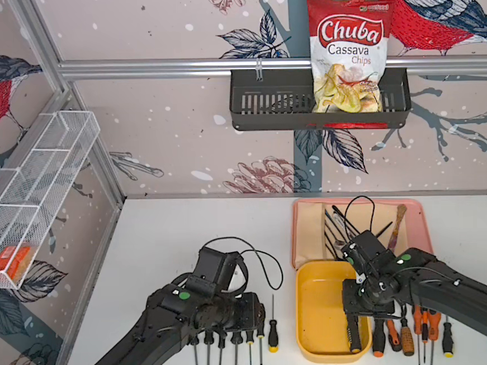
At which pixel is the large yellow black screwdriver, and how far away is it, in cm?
(261, 331), 94.3 cm
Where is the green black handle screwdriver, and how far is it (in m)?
(236, 340), 0.917 m
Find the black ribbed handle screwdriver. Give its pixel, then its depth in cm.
(221, 344), 92.1 cm
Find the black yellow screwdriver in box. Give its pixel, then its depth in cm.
(250, 334), 93.6 cm
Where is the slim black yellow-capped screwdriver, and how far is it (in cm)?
(274, 348), 90.7 cm
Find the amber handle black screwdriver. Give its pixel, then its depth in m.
(407, 346), 0.905 m
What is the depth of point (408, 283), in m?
0.609
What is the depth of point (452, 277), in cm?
57.6
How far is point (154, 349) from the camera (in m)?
0.640
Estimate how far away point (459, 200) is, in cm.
122.4
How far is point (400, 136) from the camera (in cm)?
115.9
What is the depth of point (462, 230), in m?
1.149
